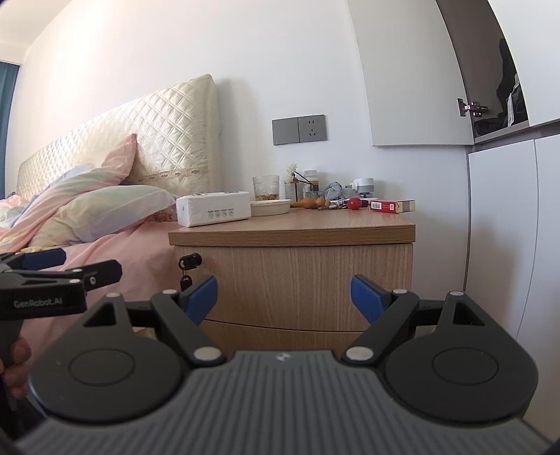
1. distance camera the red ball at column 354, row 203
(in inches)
Its depth is about 22.4 inches.
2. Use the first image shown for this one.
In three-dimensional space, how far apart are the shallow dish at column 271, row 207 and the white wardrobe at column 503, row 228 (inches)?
Straight line: 23.5 inches.
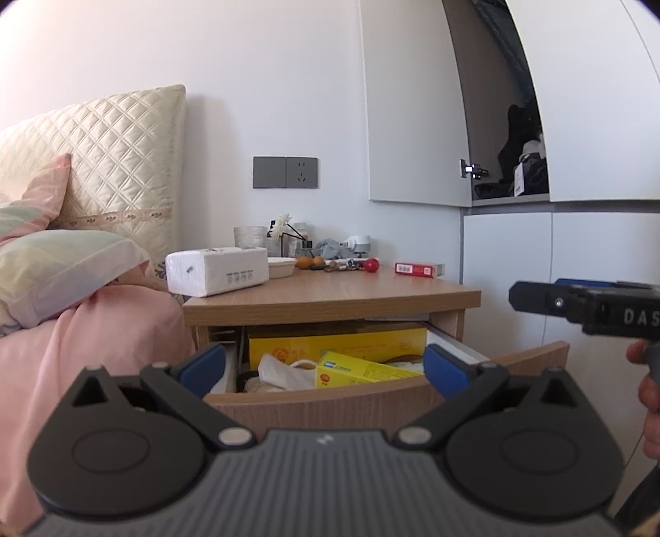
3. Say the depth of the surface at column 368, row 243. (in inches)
Approximately 30.8 inches.
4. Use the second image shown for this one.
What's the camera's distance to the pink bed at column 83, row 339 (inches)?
10.0 inches.
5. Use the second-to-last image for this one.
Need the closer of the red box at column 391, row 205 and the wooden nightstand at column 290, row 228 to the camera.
The wooden nightstand sits closer.
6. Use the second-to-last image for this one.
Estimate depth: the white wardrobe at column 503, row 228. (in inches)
Depth: 19.1 inches.
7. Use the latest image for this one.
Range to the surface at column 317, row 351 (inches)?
Estimated at 16.1 inches.
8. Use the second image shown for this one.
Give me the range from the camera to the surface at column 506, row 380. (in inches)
Its depth is about 3.1 inches.
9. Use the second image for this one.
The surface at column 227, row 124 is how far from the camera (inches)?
Its depth is about 28.1 inches.
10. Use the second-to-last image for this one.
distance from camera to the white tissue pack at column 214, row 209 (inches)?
19.1 inches or so.
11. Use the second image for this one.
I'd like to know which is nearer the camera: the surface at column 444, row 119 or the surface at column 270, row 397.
The surface at column 270, row 397 is closest.
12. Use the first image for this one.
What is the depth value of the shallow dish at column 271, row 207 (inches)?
That's 23.1 inches.
